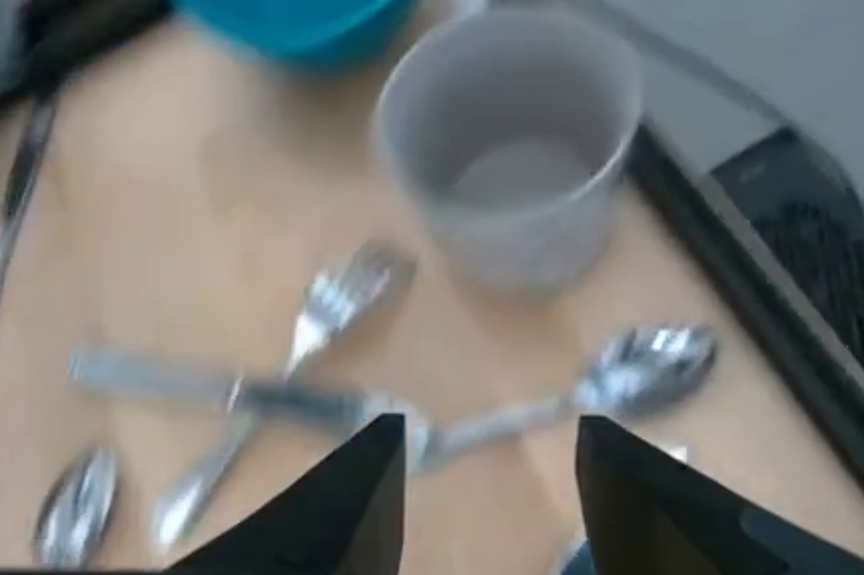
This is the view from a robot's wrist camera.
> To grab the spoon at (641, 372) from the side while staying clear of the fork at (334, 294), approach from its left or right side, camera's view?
right
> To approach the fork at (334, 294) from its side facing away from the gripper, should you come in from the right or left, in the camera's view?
left
